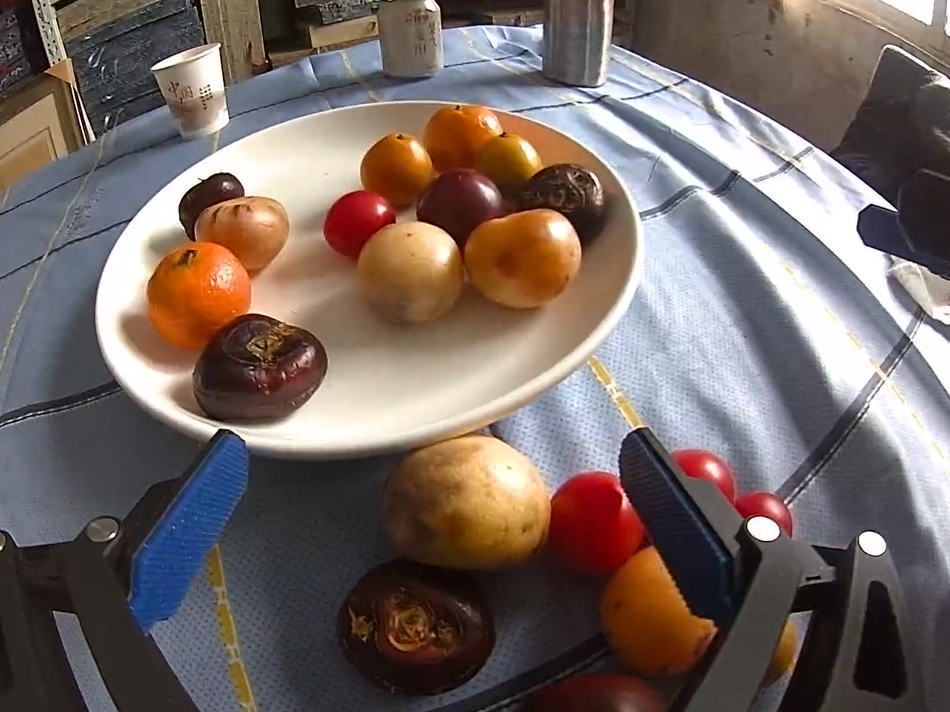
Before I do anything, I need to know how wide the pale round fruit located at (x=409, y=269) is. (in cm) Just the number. 4
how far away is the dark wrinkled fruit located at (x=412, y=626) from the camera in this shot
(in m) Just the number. 0.10
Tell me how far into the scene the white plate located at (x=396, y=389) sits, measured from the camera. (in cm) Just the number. 16
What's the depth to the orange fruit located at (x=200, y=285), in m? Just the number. 0.16
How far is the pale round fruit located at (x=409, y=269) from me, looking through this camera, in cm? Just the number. 17
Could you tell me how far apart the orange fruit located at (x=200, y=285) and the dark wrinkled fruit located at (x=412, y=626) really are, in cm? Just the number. 14
